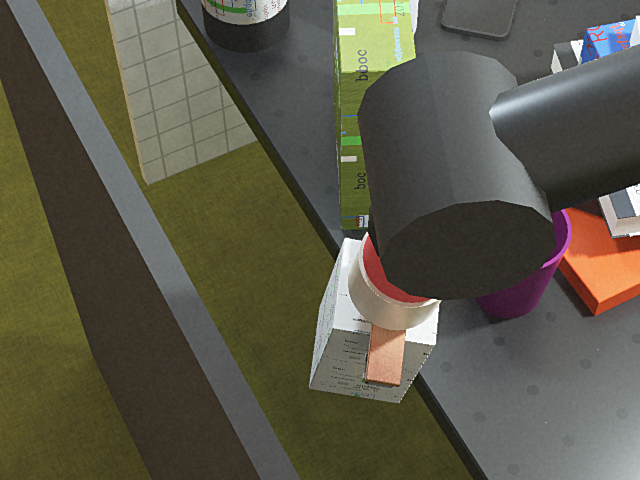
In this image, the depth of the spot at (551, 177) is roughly 0.65 metres.
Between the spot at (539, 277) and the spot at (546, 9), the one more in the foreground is the spot at (539, 277).
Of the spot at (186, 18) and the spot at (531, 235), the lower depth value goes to the spot at (531, 235).
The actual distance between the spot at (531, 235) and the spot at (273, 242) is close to 1.25 metres.
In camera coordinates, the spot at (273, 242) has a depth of 1.88 metres.
